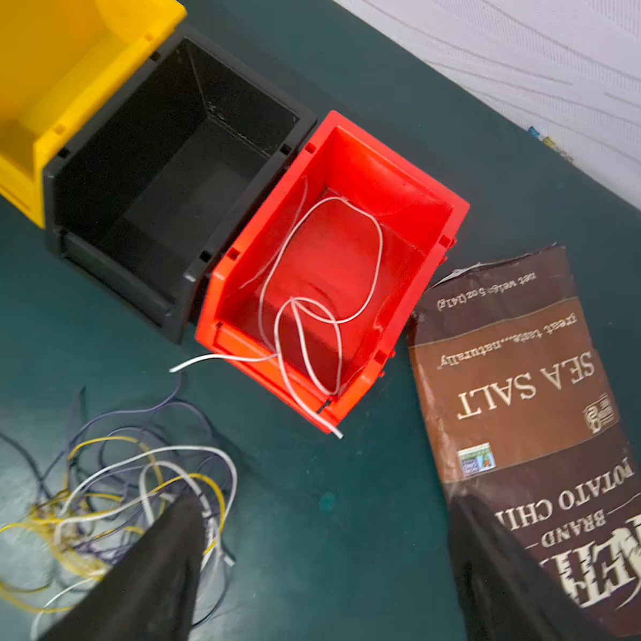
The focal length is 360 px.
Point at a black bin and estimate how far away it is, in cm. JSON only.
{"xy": [160, 179], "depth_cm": 31.8}
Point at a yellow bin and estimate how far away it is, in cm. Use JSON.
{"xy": [14, 68], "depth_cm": 28.5}
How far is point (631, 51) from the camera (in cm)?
30.2
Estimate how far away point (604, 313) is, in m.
0.35
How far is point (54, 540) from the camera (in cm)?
26.0
